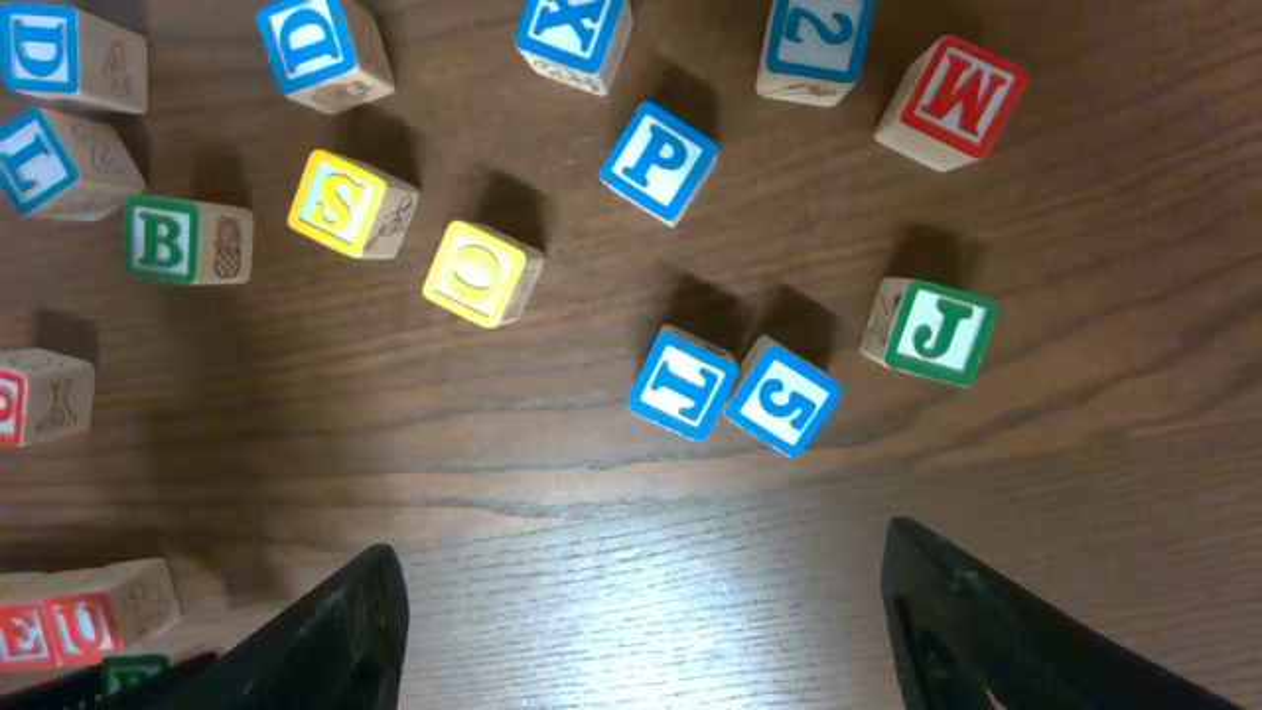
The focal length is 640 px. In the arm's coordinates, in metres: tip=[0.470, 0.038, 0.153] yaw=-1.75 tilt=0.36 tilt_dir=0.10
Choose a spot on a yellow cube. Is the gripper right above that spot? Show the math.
Yellow cube: at (484, 273)
Where the gripper would land: (663, 422)
Error right in the image ~ -0.063 m
Error up in the image ~ 0.051 m
Image right, in the arm's axes = (cos(yaw), sin(yaw)) = (cos(-1.75), sin(-1.75)) = (-0.178, -0.984)
Image up, in the arm's axes = (-sin(yaw), cos(yaw)) = (0.984, -0.178)
Move = error right * image right + error up * image up = -0.063 * (-0.178, -0.984) + 0.051 * (0.984, -0.178) = (0.061, 0.053) m
Target = tip + move = (0.470, 0.038) + (0.061, 0.053) = (0.531, 0.091) m
Length of the move = sqrt(0.061**2 + 0.053**2) = 0.081 m
Lined up (within 0.02 m)? 0.081 >= 0.02, so no
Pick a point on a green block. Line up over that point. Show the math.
Green block: at (931, 324)
Where the gripper would land: (663, 422)
Error right in the image ~ 0.086 m
Error up in the image ~ 0.035 m
Image right, in the arm's axes = (cos(yaw), sin(yaw)) = (cos(-1.75), sin(-1.75)) = (-0.178, -0.984)
Image up, in the arm's axes = (-sin(yaw), cos(yaw)) = (0.984, -0.178)
Move = error right * image right + error up * image up = 0.086 * (-0.178, -0.984) + 0.035 * (0.984, -0.178) = (0.019, -0.091) m
Target = tip + move = (0.470, 0.038) + (0.019, -0.091) = (0.489, -0.053) m
Length of the move = sqrt(0.019**2 + (-0.091)**2) = 0.093 m
Lined up before the move (within 0.02 m)? 0.093 >= 0.02, so no
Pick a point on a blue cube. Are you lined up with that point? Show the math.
Blue cube: at (659, 166)
Where the gripper would land: (663, 422)
Error right in the image ~ -0.002 m
Error up in the image ~ 0.086 m
Image right, in the arm's axes = (cos(yaw), sin(yaw)) = (cos(-1.75), sin(-1.75)) = (-0.178, -0.984)
Image up, in the arm's axes = (-sin(yaw), cos(yaw)) = (0.984, -0.178)
Move = error right * image right + error up * image up = -0.002 * (-0.178, -0.984) + 0.086 * (0.984, -0.178) = (0.085, -0.013) m
Target = tip + move = (0.470, 0.038) + (0.085, -0.013) = (0.555, 0.025) m
Length of the move = sqrt(0.085**2 + (-0.013)**2) = 0.086 m
Lined up (within 0.02 m)? 0.086 >= 0.02, so no
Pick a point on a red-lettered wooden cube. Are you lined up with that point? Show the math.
Red-lettered wooden cube: at (961, 87)
Where the gripper would land: (663, 422)
Error right in the image ~ 0.091 m
Error up in the image ~ 0.109 m
Image right, in the arm's axes = (cos(yaw), sin(yaw)) = (cos(-1.75), sin(-1.75)) = (-0.178, -0.984)
Image up, in the arm's axes = (-sin(yaw), cos(yaw)) = (0.984, -0.178)
Move = error right * image right + error up * image up = 0.091 * (-0.178, -0.984) + 0.109 * (0.984, -0.178) = (0.091, -0.109) m
Target = tip + move = (0.470, 0.038) + (0.091, -0.109) = (0.561, -0.071) m
Length of the move = sqrt(0.091**2 + (-0.109)**2) = 0.142 m
Lined up (within 0.02 m)? 0.142 >= 0.02, so no
